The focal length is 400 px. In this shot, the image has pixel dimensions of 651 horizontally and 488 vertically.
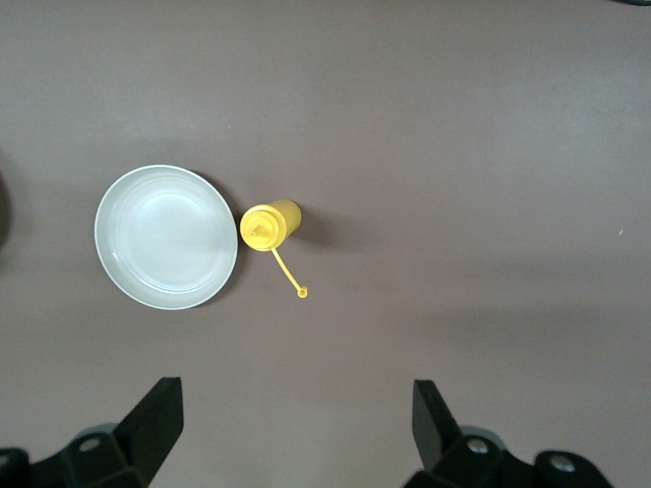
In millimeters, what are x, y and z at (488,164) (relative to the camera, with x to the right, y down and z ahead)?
(209, -106, 509)

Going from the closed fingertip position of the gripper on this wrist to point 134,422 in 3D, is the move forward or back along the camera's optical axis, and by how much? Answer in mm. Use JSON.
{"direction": "back", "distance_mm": 47}

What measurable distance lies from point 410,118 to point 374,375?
36.1cm

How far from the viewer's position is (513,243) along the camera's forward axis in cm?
52.5

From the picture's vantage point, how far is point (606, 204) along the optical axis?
0.51 meters

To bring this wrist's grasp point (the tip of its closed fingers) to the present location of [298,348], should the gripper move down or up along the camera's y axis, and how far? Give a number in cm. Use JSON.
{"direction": "down", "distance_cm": 8.9}

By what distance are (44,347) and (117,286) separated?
16.2 cm

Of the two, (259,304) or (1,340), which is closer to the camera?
(259,304)

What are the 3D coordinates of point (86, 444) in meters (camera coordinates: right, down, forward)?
(-0.064, 0.053, 0.104)

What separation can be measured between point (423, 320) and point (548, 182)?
0.807 ft

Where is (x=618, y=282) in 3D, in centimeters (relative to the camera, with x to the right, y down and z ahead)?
(39.2, 4.9, 52.6)

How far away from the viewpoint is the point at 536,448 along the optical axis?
1.892ft

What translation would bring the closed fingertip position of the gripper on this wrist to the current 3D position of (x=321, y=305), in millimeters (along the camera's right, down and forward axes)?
(2, 25, 393)

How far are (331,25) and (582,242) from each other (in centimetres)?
43.2

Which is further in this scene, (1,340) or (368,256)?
(1,340)

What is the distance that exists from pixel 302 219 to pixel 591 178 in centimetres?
38.0

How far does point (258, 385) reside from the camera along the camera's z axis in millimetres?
587

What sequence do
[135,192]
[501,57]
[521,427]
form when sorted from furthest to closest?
[521,427] → [135,192] → [501,57]

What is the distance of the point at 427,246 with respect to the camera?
53.2cm

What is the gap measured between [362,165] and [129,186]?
31.5cm

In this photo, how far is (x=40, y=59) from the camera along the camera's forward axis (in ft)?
1.71

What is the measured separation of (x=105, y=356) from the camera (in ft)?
1.95

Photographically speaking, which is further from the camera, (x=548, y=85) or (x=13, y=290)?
(x=13, y=290)

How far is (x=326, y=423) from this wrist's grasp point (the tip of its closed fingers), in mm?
476

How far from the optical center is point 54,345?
23.48 inches

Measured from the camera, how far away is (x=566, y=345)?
1.791 feet

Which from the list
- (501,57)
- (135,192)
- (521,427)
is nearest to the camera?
(501,57)
